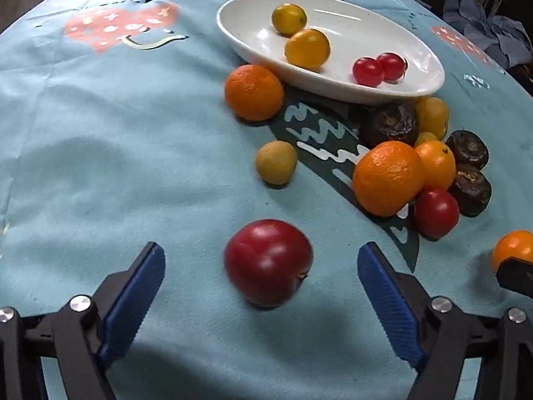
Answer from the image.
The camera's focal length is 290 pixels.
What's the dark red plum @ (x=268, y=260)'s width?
Looks like 3.7 centimeters.
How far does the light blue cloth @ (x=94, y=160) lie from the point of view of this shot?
Estimated at 17.3 centimeters.
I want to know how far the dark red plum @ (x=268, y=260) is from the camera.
The dark red plum @ (x=268, y=260) sits about 11.3 centimeters away.
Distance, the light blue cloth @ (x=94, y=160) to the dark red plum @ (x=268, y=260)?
13.5 centimeters
